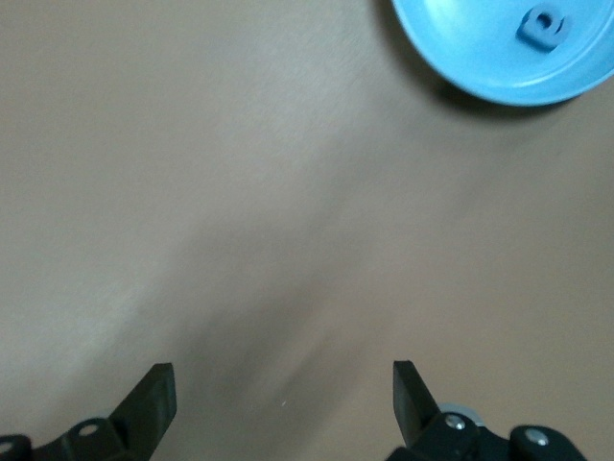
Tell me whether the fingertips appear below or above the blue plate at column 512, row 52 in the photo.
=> The fingertips appear below the blue plate at column 512, row 52 in the photo.
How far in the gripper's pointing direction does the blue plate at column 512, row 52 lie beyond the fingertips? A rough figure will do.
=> About 12 cm.
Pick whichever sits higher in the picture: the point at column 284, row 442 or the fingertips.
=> In the picture, the fingertips appear higher than the point at column 284, row 442.
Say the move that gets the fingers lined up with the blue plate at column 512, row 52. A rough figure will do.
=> Move the gripper 16 cm right and 18 cm up.
